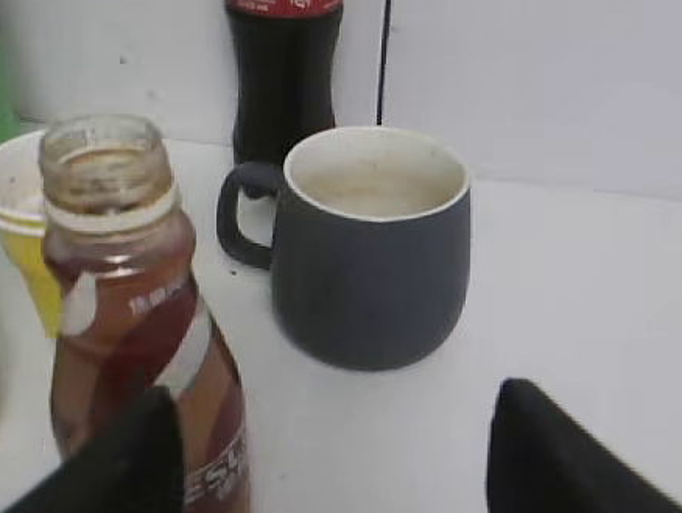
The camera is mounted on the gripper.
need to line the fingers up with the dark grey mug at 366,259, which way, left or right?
right
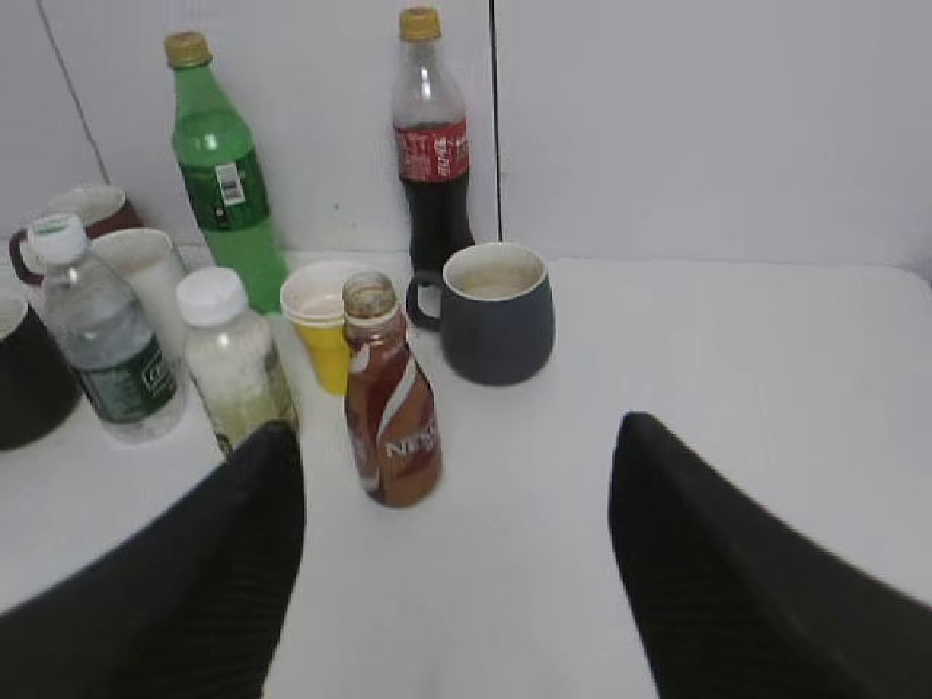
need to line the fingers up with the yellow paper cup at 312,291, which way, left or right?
left
